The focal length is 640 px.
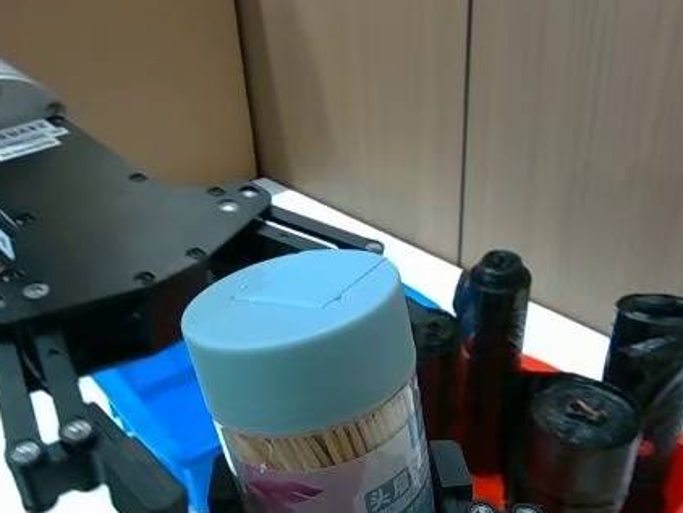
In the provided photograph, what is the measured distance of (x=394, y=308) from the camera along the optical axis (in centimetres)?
12.7

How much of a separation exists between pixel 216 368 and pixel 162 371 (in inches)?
17.82

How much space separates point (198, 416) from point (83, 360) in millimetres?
378

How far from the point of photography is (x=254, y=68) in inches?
34.91

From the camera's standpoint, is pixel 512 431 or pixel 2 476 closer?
pixel 512 431

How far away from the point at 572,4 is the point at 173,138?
1.782 feet

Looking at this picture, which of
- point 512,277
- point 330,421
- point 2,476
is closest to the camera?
point 330,421

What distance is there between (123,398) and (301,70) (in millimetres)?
510

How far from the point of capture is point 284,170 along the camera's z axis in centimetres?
92.7

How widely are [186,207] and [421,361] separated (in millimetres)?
166

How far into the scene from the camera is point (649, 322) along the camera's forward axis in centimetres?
31.5

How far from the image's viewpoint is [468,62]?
0.603 meters

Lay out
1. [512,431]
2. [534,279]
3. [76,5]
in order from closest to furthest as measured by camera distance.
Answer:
1. [512,431]
2. [534,279]
3. [76,5]

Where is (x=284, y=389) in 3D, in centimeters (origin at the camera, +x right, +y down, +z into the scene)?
(-1.0, 2.4, 11.5)

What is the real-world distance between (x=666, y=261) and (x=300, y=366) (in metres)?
0.480

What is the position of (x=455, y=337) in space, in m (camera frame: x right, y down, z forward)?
(0.057, 0.040, 0.317)

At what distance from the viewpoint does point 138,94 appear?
0.808m

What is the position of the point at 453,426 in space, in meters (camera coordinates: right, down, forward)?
(0.060, 0.091, 0.340)

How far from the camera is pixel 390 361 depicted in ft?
0.408

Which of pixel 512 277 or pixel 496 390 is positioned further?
pixel 496 390

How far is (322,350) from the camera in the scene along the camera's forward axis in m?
0.115

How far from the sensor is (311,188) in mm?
884

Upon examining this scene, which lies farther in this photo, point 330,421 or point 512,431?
point 512,431
